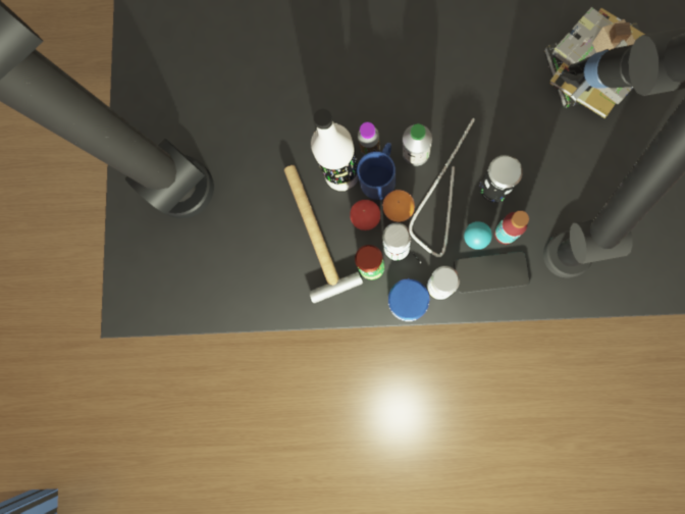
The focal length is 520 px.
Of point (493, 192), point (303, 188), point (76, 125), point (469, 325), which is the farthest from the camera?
point (469, 325)

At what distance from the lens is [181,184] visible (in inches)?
41.97

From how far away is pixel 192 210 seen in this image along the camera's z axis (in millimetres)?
1142

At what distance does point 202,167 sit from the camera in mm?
1152

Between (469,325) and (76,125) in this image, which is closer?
(76,125)

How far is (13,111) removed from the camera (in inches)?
84.75

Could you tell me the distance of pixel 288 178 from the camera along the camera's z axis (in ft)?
3.75

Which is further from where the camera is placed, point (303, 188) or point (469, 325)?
point (469, 325)

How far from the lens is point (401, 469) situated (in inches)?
70.84

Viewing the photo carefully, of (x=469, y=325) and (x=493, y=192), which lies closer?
(x=493, y=192)

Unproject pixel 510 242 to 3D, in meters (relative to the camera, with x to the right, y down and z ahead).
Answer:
(0.353, -0.031, 1.073)

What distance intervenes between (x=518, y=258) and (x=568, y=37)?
1.604ft

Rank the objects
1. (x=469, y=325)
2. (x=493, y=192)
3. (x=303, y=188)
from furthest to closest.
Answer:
(x=469, y=325) → (x=303, y=188) → (x=493, y=192)

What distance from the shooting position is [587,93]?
109.0 cm

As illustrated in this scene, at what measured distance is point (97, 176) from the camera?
2.08m

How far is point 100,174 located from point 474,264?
158.8 cm

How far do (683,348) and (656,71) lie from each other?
1515mm

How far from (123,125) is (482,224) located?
26.67 inches

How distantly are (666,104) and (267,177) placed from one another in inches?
35.29

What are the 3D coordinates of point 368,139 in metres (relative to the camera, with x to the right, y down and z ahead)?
(0.054, -0.240, 1.065)

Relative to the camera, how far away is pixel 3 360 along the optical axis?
200.7 cm

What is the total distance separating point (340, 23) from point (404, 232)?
55.0 cm

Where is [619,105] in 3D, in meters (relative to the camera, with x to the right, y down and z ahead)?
(0.613, -0.336, 1.110)
